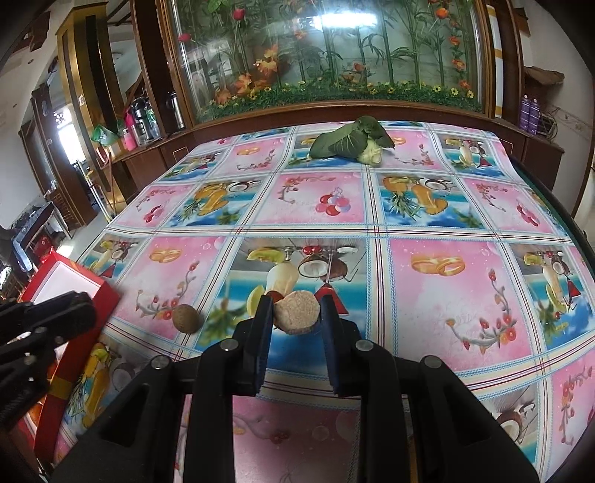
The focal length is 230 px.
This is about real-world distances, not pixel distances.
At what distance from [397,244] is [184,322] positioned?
0.19 meters

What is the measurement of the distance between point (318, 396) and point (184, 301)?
0.453 feet

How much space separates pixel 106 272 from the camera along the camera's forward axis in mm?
237

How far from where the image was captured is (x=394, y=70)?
0.84 metres

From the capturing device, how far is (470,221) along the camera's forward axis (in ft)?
0.65

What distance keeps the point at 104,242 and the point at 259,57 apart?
1.17 metres

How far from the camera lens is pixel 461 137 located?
1.085 ft

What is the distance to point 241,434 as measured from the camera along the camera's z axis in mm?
99

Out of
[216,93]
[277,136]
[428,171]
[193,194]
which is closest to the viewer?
[428,171]

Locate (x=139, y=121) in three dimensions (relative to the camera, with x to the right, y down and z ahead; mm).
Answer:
(-1183, -941, 1256)

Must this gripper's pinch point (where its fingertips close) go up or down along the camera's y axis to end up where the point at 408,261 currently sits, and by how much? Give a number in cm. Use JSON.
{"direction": "up", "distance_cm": 2.3}

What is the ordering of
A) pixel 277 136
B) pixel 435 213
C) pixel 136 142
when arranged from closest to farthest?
1. pixel 435 213
2. pixel 277 136
3. pixel 136 142

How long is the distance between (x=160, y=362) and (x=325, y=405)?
0.315ft

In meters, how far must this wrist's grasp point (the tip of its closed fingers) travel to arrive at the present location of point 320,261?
0.07

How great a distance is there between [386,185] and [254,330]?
0.844ft

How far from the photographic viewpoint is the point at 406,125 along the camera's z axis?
377 millimetres

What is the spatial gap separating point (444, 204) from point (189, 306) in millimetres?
285

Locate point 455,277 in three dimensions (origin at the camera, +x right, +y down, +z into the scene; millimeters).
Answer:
(133, 27, 155)

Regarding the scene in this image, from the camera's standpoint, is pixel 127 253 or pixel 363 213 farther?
pixel 127 253

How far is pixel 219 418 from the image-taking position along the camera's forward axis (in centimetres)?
4.5

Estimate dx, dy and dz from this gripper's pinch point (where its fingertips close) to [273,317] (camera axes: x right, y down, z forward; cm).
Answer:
(-1.2, 0.1, -1.5)

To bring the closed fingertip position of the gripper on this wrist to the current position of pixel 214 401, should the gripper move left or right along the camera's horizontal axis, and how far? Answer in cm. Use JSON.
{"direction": "left", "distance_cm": 2.4}

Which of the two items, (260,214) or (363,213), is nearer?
(363,213)

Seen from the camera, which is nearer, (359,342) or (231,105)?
(359,342)

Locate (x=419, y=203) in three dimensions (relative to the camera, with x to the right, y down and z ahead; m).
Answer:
(0.145, -0.049, 0.236)

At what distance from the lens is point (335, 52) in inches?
33.50

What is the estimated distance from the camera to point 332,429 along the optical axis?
97mm
